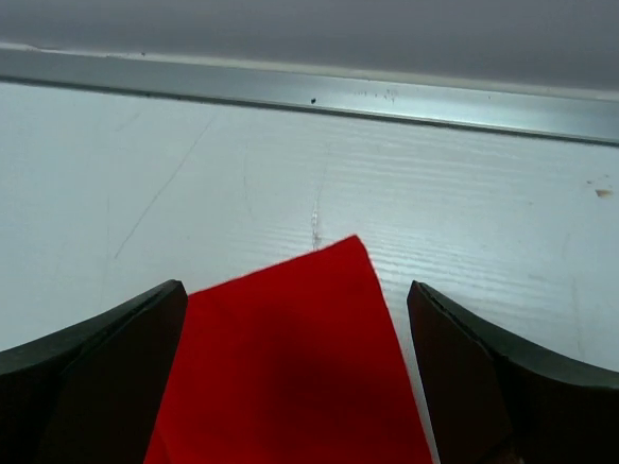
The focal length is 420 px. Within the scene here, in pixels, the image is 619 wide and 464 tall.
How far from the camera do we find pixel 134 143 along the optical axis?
251mm

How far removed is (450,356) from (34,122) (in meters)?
0.294

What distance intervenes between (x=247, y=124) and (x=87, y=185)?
0.108 meters

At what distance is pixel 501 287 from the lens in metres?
0.186

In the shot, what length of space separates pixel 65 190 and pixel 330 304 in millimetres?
181

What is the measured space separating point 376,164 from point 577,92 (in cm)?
10.0

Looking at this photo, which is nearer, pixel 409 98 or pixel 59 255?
pixel 409 98

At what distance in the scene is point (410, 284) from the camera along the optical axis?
19.7 centimetres

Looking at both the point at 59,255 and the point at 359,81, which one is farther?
the point at 59,255

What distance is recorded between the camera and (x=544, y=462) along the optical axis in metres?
0.064

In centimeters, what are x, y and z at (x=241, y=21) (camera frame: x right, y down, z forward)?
(-3.7, -11.4, 22.9)

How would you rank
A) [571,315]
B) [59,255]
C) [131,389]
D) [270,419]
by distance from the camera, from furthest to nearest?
[59,255]
[270,419]
[571,315]
[131,389]

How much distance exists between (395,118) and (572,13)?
0.276ft

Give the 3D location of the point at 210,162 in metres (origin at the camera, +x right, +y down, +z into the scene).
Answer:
(-0.055, -0.039, 0.235)

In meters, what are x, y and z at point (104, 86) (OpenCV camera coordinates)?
(-0.130, -0.092, 0.265)

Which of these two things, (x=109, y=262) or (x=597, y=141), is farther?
(x=109, y=262)

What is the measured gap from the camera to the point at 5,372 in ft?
0.223

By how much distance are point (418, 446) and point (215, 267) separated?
133mm

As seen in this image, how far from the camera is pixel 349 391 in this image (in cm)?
19.4

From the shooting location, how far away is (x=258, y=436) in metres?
0.197

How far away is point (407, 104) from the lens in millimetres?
214

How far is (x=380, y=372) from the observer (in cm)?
19.2

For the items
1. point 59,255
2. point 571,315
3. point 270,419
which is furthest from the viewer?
point 59,255
